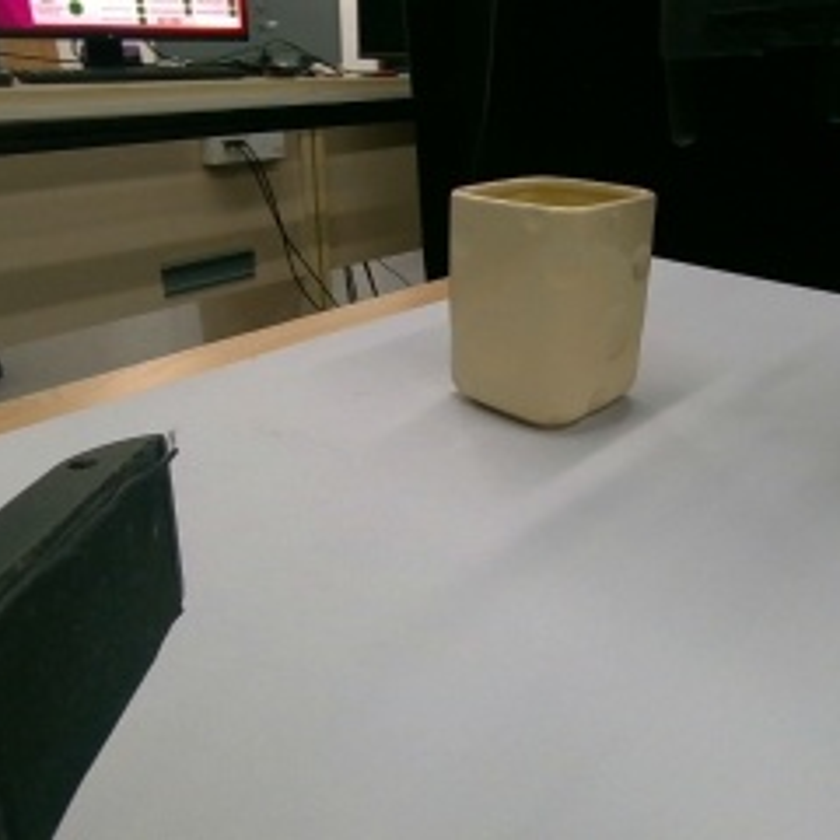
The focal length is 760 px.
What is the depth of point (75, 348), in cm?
216.9
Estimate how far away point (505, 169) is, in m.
1.36
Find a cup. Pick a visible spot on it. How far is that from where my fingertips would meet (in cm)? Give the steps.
Where the fingertips would meet: at (507, 470), depth ≈ 11.4 cm
Cup: at (551, 299), depth ≈ 34.4 cm
Forward = object depth - fingertip depth = 34.4 - 11.4 = 23.0 cm
Right of the fingertips ≈ 4.0 cm
Down from the fingertips ≈ -6.2 cm
Total distance = √(forward² + right² + down²) = √(23.0² + 4.0² + (-6.2)²) = 24.2 cm
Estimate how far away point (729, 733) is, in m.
0.21
